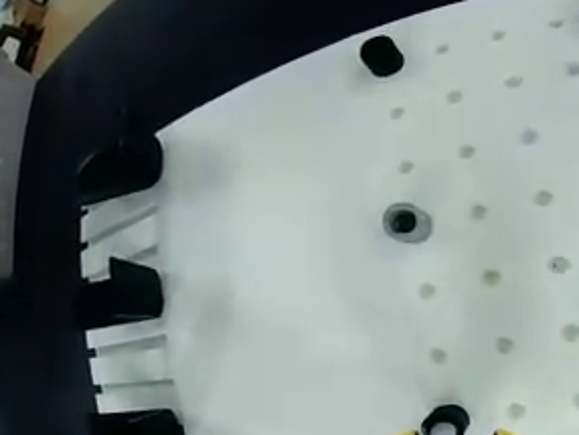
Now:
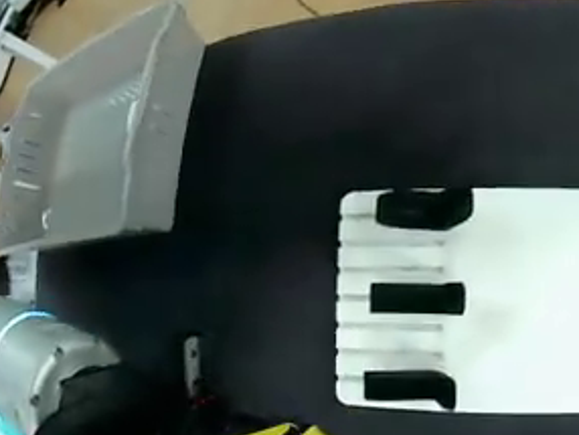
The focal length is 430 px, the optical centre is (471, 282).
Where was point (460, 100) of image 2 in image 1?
[198, 12]
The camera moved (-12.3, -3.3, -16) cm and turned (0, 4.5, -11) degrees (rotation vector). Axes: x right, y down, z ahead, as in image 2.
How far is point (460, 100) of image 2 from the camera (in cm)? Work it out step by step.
Same point in image 1: (198, 12)
Lens distortion: too large to triangulate
Estimated depth ~ 31.4 cm
